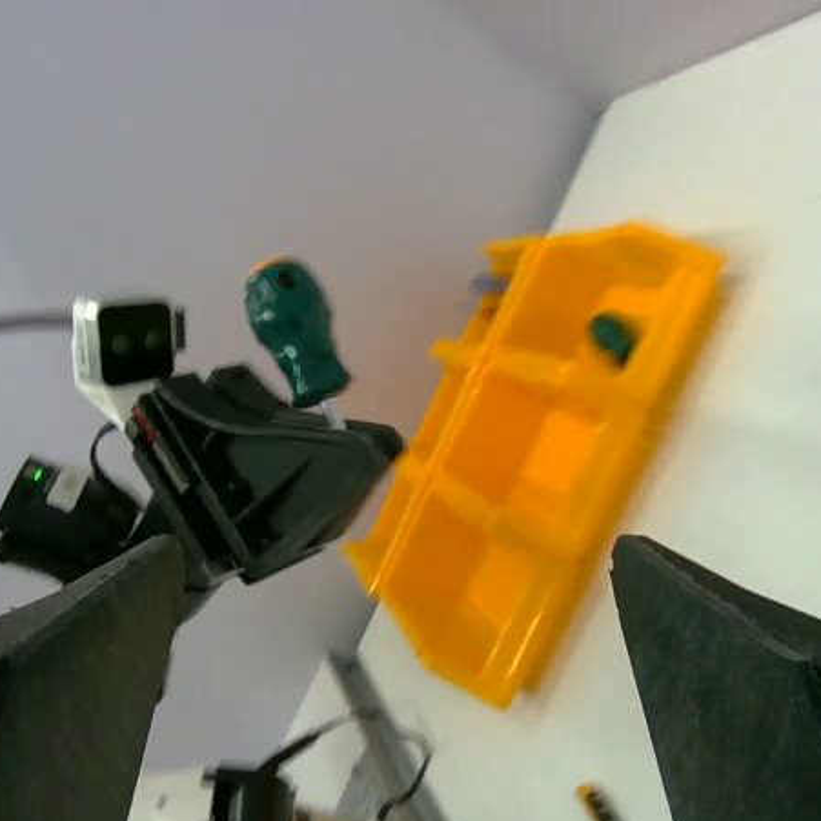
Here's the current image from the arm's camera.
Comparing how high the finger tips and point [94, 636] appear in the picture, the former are higher.
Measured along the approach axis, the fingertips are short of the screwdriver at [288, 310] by 142 millimetres.
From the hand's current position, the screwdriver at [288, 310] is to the left.
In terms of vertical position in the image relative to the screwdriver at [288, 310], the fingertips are further down.
